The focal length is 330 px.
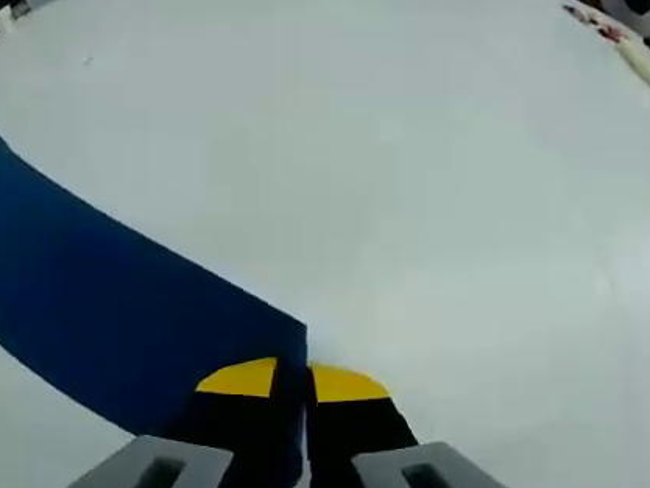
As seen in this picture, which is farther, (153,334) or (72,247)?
(72,247)

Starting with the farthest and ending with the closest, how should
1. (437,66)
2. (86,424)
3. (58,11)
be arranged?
(58,11)
(437,66)
(86,424)

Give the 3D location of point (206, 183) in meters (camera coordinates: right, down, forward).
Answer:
(-0.077, -0.039, 0.204)

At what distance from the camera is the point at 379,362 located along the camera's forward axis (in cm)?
15.6

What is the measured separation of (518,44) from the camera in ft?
1.103

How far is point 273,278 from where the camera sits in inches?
6.91

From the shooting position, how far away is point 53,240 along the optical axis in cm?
17.1

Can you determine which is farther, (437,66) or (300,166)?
(437,66)

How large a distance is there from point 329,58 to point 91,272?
10.67 inches

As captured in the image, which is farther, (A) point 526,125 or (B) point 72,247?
(A) point 526,125

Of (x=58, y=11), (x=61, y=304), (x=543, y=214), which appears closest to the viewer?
(x=61, y=304)

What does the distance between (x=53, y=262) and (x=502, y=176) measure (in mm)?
320

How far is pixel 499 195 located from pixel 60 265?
30.1 cm

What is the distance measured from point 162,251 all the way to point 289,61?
21.2cm

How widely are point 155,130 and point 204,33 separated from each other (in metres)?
0.174

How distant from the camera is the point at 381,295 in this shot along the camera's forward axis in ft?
0.569

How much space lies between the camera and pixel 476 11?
1.245 ft

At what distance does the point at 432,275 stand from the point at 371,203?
0.057 m

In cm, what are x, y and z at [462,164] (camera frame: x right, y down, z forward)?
(10.1, -5.5, 22.0)

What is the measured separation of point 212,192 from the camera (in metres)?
0.200

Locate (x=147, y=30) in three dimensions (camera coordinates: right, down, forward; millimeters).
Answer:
(-231, -282, 323)

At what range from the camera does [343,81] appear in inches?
10.25

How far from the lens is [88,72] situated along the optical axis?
10.93 inches
